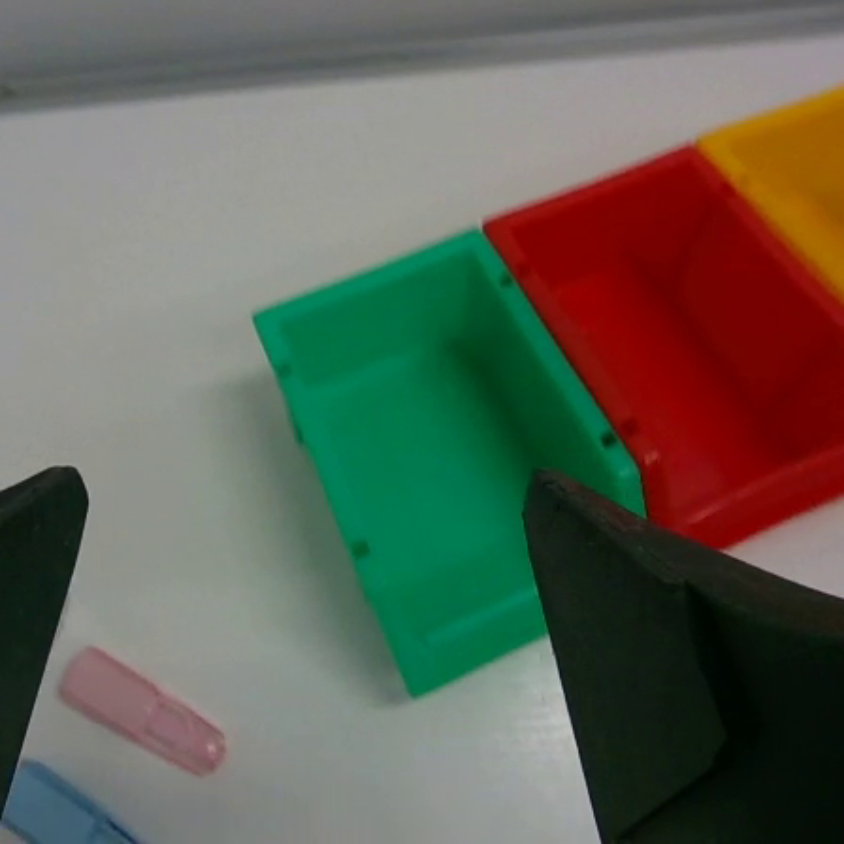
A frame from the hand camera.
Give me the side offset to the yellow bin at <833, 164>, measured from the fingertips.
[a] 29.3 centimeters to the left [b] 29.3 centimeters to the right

[b]

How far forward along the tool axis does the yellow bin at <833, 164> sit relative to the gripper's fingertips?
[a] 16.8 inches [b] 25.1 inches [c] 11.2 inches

[c]

